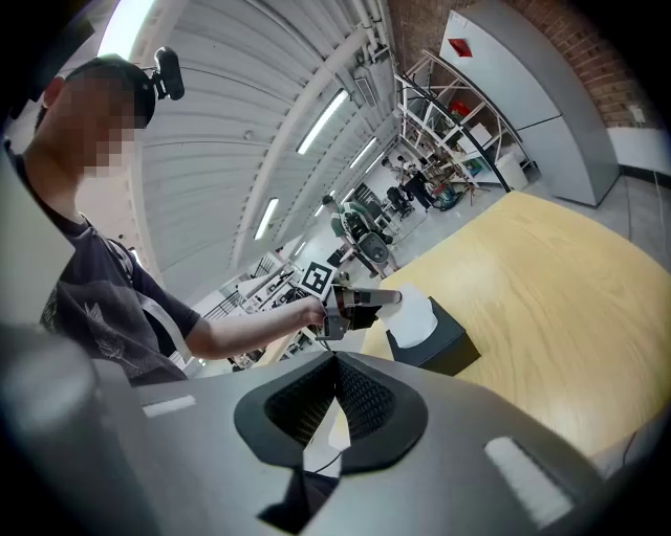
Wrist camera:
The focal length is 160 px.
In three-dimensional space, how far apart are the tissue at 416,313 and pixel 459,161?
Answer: 10.3 feet.
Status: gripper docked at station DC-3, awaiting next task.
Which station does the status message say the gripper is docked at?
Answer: DC-3
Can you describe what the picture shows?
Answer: A person in a cap reaches out with a hand-held gripper toward a white tissue in a dark box on a wooden table, inside a large workshop-like room.
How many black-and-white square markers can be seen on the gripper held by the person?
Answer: One
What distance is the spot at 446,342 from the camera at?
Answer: 0.6 feet.
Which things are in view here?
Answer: A wooden table, a dark box with white tissue, a person holding a gripper, a tall grey cabinet, a metal frame and ceiling lights are in view.
